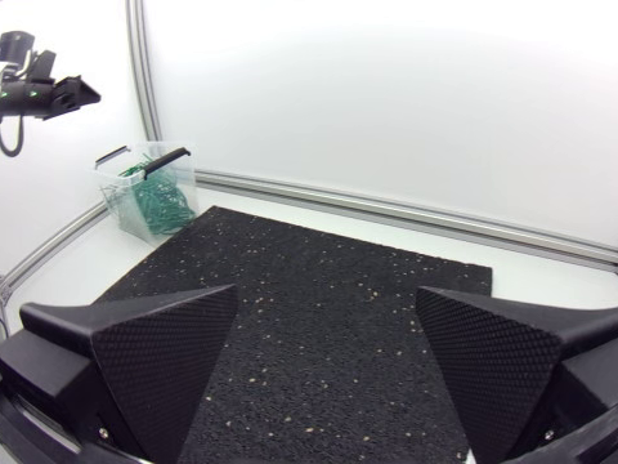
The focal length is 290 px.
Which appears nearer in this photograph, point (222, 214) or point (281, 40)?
point (281, 40)

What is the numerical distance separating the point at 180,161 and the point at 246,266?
266 mm

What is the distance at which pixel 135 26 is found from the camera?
60.6 cm

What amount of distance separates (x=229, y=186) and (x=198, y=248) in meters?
0.256

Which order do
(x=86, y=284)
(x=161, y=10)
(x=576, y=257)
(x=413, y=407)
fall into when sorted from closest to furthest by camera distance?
(x=413, y=407) < (x=576, y=257) < (x=86, y=284) < (x=161, y=10)

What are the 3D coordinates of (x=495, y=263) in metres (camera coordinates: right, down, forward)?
(0.325, 0.060, 0.438)

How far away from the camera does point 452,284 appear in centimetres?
40.0

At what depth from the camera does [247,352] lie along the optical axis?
34.6cm

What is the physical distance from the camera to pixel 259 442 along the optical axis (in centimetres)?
24.6

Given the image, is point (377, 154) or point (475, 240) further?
point (377, 154)

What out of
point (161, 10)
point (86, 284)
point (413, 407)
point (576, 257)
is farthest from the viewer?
point (161, 10)

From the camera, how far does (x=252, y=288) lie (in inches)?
17.37

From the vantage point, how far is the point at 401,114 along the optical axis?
0.481 m

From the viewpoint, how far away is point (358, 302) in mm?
399

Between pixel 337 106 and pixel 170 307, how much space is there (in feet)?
1.780

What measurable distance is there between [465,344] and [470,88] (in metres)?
0.478

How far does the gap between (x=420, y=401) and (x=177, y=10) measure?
0.954 m

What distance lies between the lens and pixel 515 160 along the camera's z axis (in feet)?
1.361

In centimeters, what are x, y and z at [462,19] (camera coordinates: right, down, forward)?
(24.1, -33.9, 32.9)

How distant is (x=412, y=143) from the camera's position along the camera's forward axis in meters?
0.502

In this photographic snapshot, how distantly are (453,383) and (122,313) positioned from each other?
93 mm

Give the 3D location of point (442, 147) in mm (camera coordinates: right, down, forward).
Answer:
(241, -153, 477)
